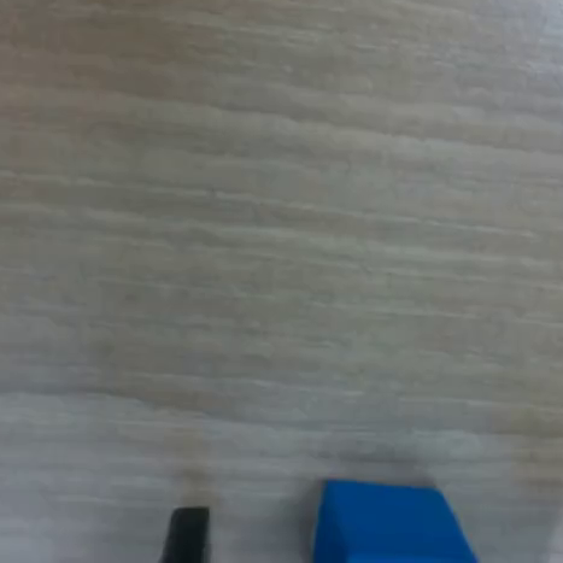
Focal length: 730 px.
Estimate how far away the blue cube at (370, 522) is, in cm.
14.6
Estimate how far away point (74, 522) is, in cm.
15.7
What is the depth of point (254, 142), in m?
0.14
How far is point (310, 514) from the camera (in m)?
0.16
